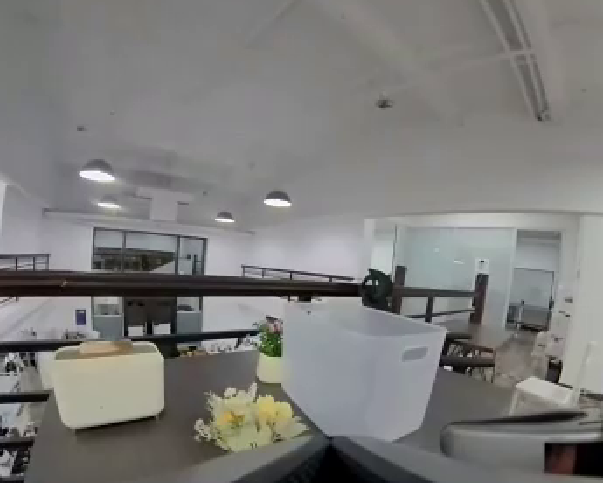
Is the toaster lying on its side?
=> No, it is standing upright.
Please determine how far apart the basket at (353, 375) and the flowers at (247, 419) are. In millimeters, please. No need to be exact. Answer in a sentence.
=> As the crow flies, the basket at (353, 375) to the flowers at (247, 419) is 184 mm.
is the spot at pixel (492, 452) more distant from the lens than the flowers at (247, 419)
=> nope
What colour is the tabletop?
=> Dark grey-brown
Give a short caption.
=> Items on a dark table by a railing
